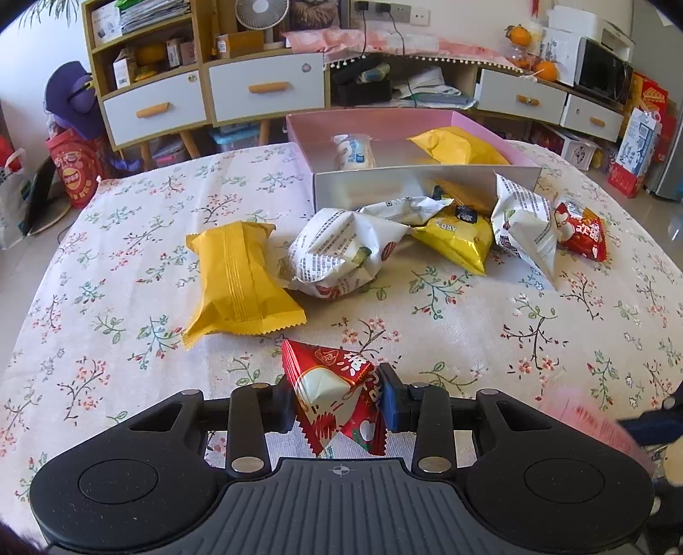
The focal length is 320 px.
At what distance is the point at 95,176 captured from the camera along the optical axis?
0.913 m

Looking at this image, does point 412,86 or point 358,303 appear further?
point 412,86

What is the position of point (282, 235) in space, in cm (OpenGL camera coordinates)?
(-5.2, 5.1, -26.6)

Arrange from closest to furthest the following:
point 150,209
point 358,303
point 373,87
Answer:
point 358,303
point 150,209
point 373,87

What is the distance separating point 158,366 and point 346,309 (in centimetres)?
13.2

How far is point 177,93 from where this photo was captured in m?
0.764

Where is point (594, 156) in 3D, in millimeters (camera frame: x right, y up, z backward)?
(1300, 715, -1146)

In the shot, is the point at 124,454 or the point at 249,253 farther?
the point at 249,253

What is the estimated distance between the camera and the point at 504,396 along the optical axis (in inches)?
3.39

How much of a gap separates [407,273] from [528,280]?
10.1 cm

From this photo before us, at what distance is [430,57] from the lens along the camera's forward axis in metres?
0.830

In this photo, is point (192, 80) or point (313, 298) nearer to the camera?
point (313, 298)

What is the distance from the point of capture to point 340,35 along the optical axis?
0.773m

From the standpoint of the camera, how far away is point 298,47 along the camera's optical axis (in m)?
0.755

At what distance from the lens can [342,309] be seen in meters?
0.210

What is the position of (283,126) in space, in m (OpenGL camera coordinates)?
(-0.201, 0.576, -0.966)

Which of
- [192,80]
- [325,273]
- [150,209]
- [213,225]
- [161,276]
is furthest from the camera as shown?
[192,80]

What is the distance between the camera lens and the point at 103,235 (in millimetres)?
282

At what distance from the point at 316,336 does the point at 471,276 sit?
0.403ft

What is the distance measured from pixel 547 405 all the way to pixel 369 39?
1093 mm

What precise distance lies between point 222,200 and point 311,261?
181 mm

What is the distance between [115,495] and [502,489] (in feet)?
0.254

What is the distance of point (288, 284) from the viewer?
19.4 cm
